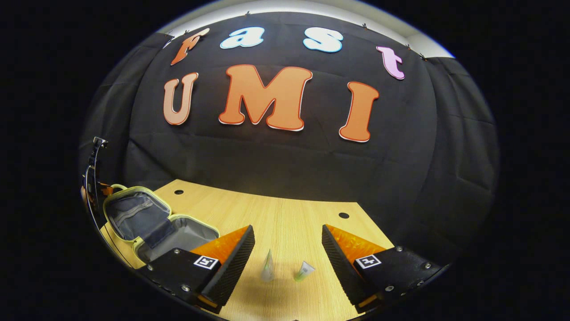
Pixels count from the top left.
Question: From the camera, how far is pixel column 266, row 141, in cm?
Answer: 56.6 centimeters

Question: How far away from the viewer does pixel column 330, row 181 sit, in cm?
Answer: 63.6 centimeters

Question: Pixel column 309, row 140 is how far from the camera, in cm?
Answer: 55.7 centimeters

